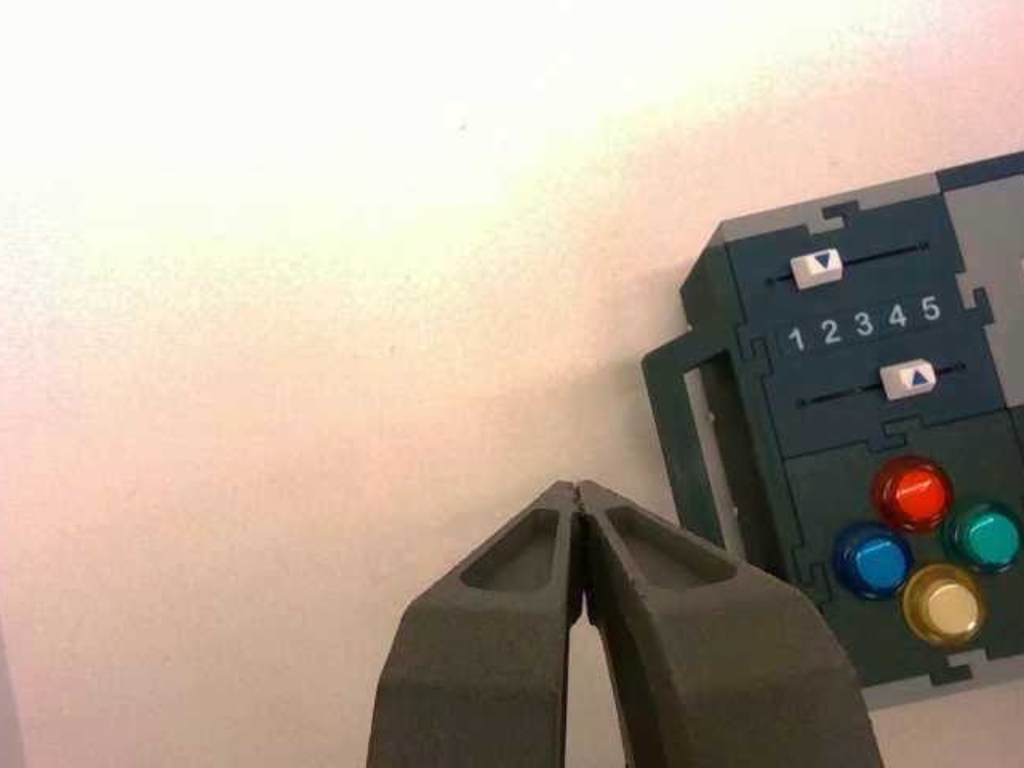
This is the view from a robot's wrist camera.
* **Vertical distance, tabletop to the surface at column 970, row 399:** 9 cm
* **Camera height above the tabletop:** 39 cm
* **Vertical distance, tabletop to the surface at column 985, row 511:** 9 cm
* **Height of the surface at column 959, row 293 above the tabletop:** 9 cm
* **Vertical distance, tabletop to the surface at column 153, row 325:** 0 cm
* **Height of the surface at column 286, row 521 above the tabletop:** 0 cm
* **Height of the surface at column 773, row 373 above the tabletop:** 9 cm
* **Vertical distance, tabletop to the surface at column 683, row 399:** 7 cm
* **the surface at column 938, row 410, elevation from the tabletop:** 9 cm
